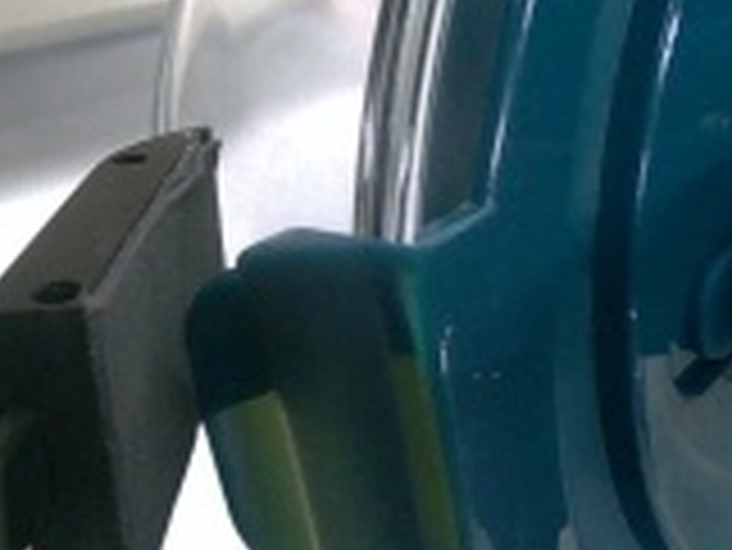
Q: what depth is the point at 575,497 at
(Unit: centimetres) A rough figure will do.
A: Approx. 10 cm
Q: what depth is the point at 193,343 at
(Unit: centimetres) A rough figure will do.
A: Approx. 9 cm
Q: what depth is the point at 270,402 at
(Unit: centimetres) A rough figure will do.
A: Approx. 10 cm
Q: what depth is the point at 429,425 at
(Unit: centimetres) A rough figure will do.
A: Approx. 8 cm
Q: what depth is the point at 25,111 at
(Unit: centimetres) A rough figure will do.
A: Approx. 31 cm
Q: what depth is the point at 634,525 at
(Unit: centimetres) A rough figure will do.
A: Approx. 10 cm
